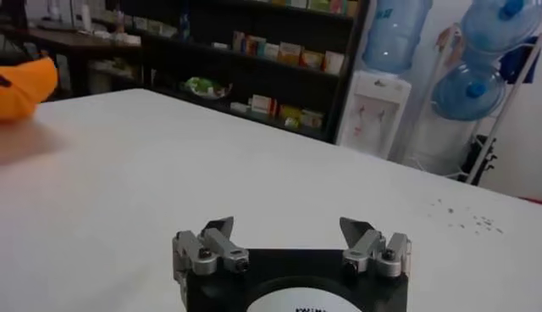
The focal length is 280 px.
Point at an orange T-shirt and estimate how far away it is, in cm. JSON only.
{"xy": [25, 83], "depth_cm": 39.5}
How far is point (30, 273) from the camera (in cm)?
25.4
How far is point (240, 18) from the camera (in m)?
1.973
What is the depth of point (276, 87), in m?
2.027
